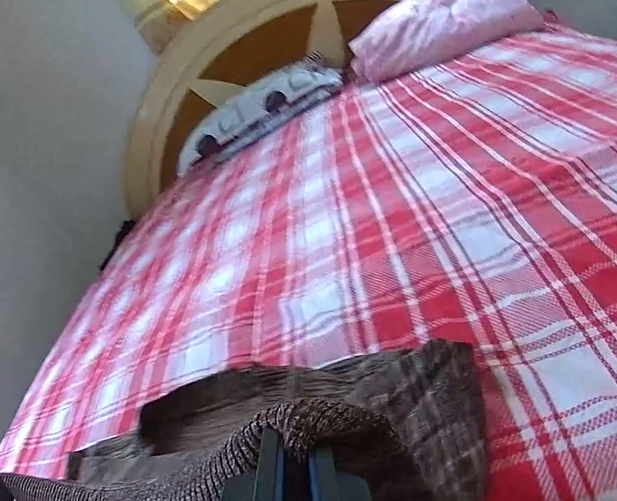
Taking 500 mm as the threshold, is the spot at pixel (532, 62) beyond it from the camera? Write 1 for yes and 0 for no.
1
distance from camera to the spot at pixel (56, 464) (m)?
0.441 m
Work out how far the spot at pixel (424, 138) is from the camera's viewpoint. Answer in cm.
59.6 cm
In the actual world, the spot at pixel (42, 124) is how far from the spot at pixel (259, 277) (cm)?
189.9 cm
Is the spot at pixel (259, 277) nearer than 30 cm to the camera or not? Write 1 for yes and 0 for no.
0
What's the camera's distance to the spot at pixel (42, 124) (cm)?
171.4 cm
